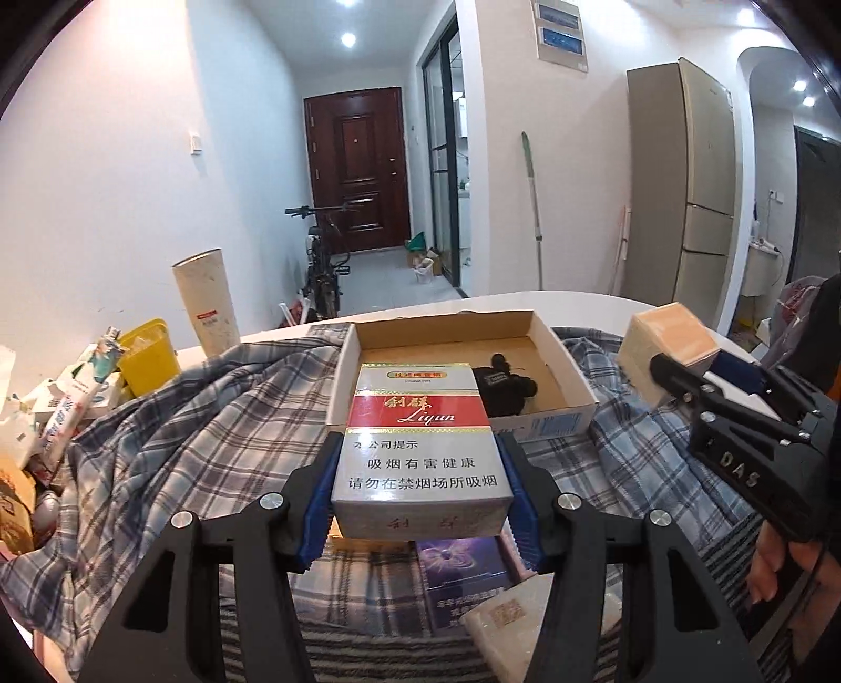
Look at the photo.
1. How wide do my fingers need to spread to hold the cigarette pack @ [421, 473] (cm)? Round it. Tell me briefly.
Looks like 5 cm.
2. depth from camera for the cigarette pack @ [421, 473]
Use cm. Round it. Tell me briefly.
I'd estimate 10 cm.
